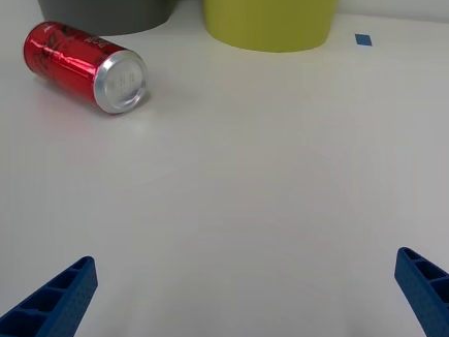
the red can at (110, 78) overall length: 11 cm
the red can at (110, 78) depth estimate: 31 cm
the red can at (110, 78) breadth: 5 cm
